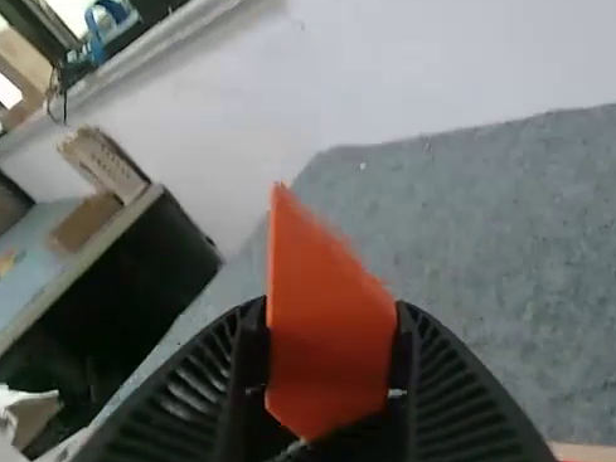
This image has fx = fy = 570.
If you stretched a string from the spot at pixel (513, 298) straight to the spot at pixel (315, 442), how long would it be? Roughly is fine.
approx. 13 inches
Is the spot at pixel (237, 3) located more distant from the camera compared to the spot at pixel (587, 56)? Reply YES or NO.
YES
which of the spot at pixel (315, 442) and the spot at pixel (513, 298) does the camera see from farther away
the spot at pixel (513, 298)
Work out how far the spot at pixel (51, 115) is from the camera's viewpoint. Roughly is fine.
approx. 55 inches
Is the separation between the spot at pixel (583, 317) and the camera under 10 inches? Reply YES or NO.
NO
